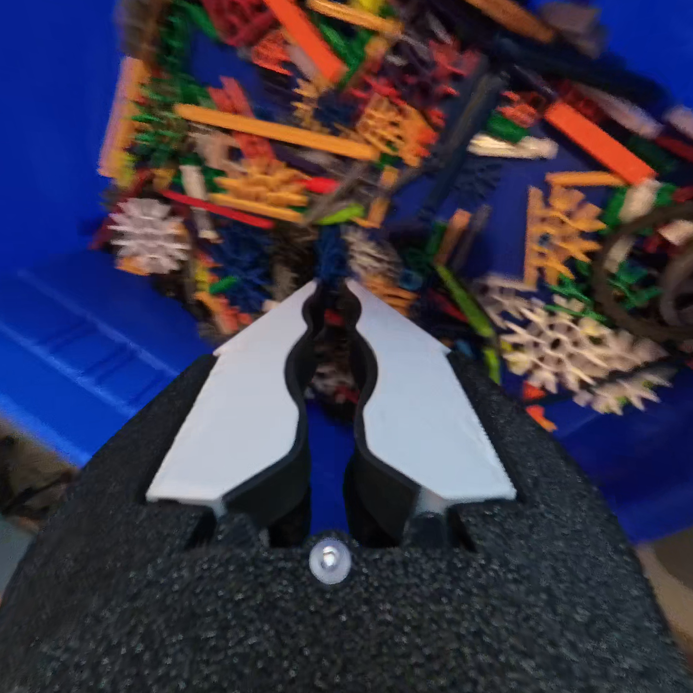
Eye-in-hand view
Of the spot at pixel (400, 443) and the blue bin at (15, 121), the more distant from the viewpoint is the blue bin at (15, 121).
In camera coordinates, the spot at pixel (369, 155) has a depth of 14cm.
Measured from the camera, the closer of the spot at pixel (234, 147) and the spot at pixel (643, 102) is the spot at pixel (643, 102).
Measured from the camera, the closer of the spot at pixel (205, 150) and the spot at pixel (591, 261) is the spot at pixel (591, 261).
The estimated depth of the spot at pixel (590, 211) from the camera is 13cm.
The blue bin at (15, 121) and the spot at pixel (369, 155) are 13cm apart.
